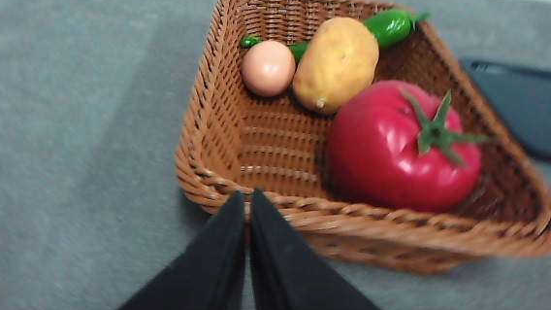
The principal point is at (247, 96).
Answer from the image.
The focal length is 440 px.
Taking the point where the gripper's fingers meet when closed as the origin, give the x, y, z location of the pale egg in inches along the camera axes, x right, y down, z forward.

(0.5, -2.0, 8.5)

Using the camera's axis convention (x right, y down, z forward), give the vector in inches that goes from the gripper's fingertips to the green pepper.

(5.0, -3.7, 11.0)

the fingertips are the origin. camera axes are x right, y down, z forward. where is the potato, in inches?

(2.5, -2.1, 7.7)

